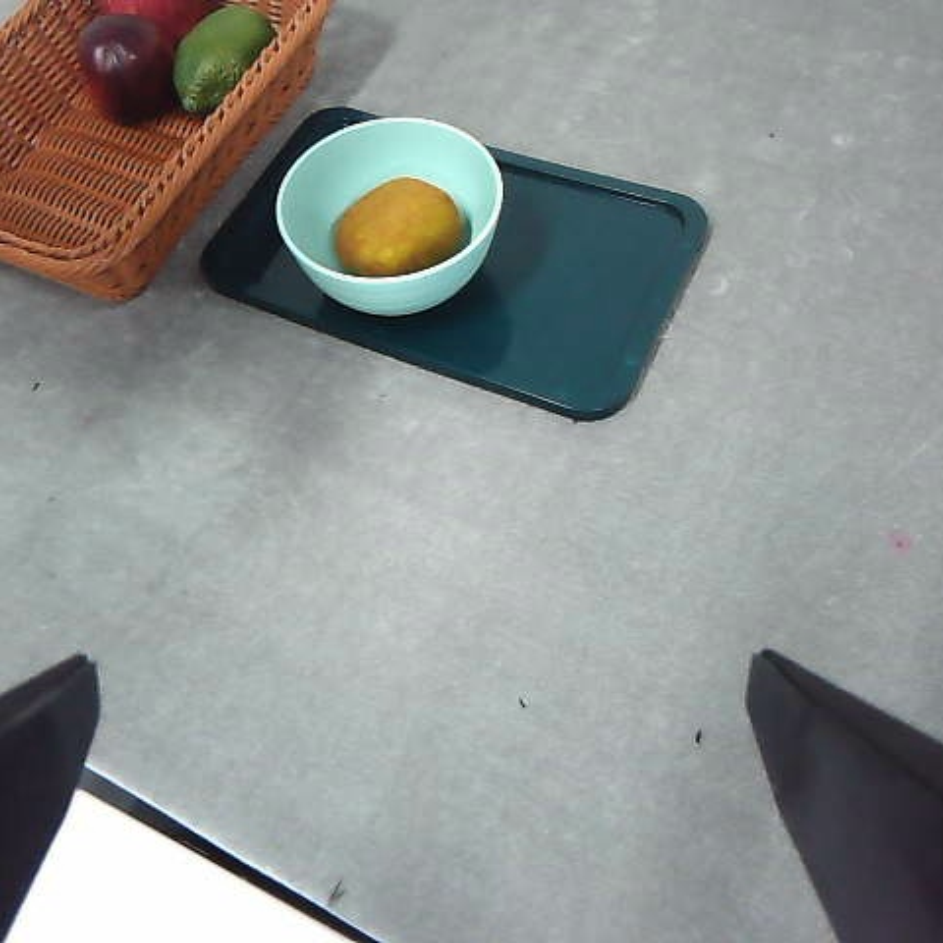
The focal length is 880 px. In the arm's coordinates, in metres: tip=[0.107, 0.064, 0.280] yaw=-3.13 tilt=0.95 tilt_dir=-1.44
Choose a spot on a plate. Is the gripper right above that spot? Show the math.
Plate: at (584, 285)
Spot straight below the gripper: (524, 910)
Offset right in the image ≈ 0.052 m
Offset up in the image ≈ 0.312 m
Image right, in the arm's axes = (cos(yaw), sin(yaw)) = (cos(-3.13), sin(-3.13)) = (-1.000, -0.012)
Image up, in the arm's axes = (-sin(yaw), cos(yaw)) = (0.012, -1.000)
Move = offset right × image right + offset up × image up = 0.052 × (-1.000, -0.012) + 0.312 × (0.012, -1.000) = (-0.048, -0.313) m
Goal = tip + move = (0.107, 0.064) + (-0.048, -0.313) = (0.059, -0.249) m
Distance to move = √((-0.048)² + (-0.313)²) = 0.317 m
Lined up (within 0.02 m)? 0.317 ≥ 0.02, so no
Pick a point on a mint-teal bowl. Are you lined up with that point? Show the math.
Mint-teal bowl: at (319, 166)
Spot straight below the gripper: (524, 910)
Offset right in the image ≈ -0.090 m
Offset up in the image ≈ 0.364 m
Image right, in the arm's axes = (cos(yaw), sin(yaw)) = (cos(-3.13), sin(-3.13)) = (-1.000, -0.012)
Image up, in the arm's axes = (-sin(yaw), cos(yaw)) = (0.012, -1.000)
Move = offset right × image right + offset up × image up = -0.090 × (-1.000, -0.012) + 0.364 × (0.012, -1.000) = (0.094, -0.363) m
Goal = tip + move = (0.107, 0.064) + (0.094, -0.363) = (0.201, -0.299) m
Distance to move = √(0.094² + (-0.363)²) = 0.375 m
Lined up (within 0.02 m)? 0.375 ≥ 0.02, so no
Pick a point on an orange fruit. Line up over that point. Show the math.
Orange fruit: at (401, 224)
Spot straight below the gripper: (524, 910)
Offset right in the image ≈ -0.044 m
Offset up in the image ≈ 0.322 m
Image right, in the arm's axes = (cos(yaw), sin(yaw)) = (cos(-3.13), sin(-3.13)) = (-1.000, -0.012)
Image up, in the arm's axes = (-sin(yaw), cos(yaw)) = (0.012, -1.000)
Move = offset right × image right + offset up × image up = -0.044 × (-1.000, -0.012) + 0.322 × (0.012, -1.000) = (0.048, -0.321) m
Goal = tip + move = (0.107, 0.064) + (0.048, -0.321) = (0.155, -0.257) m
Distance to move = √(0.048² + (-0.321)²) = 0.325 m
Already lined up (within 0.02 m)? 0.325 ≥ 0.02, so no
